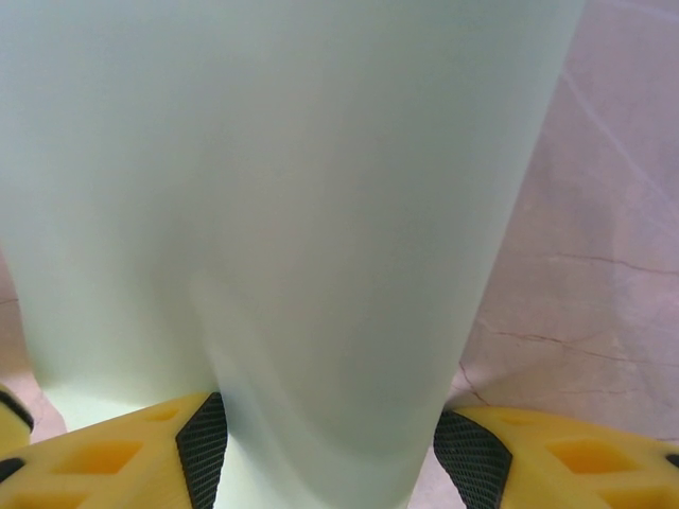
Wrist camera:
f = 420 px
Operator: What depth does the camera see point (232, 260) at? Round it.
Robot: About 7 cm from the camera.
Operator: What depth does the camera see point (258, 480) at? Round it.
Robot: About 10 cm from the camera.
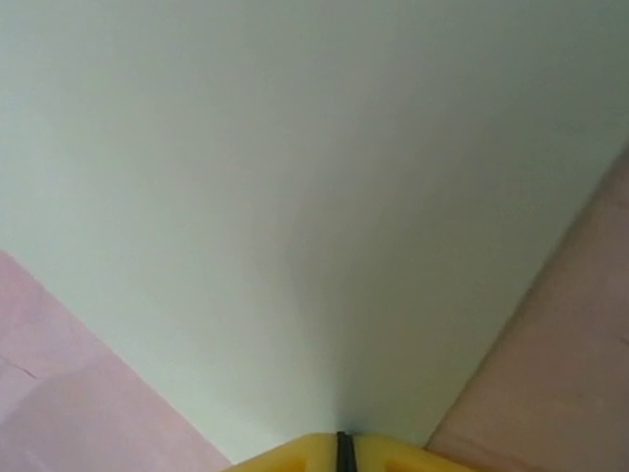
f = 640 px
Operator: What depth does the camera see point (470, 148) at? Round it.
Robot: About 6 cm from the camera.
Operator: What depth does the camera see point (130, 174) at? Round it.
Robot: About 10 cm from the camera.
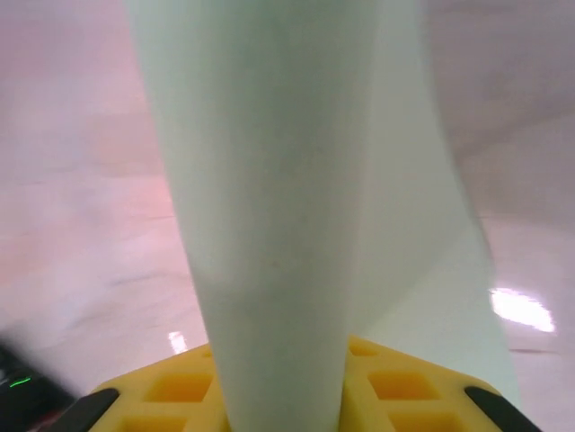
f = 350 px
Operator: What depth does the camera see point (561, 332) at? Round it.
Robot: About 12 cm from the camera.
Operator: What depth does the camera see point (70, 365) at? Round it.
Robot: About 36 cm from the camera.
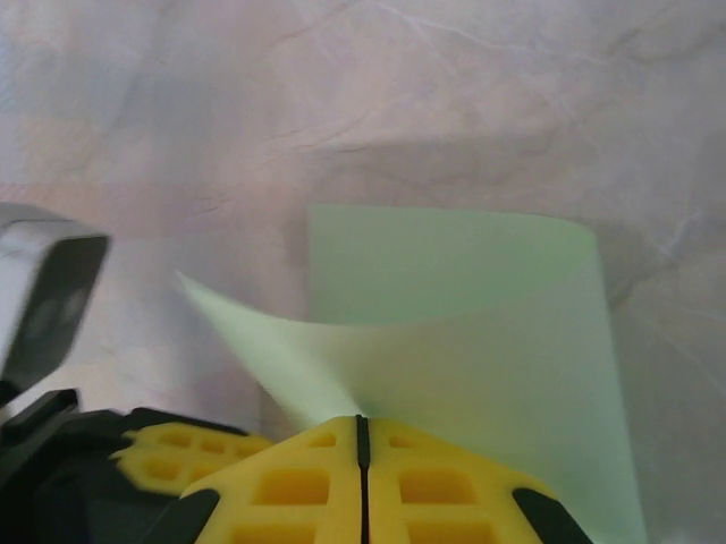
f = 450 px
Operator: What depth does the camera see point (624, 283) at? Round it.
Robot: About 8 cm from the camera.
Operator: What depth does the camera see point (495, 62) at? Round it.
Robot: About 9 cm from the camera.
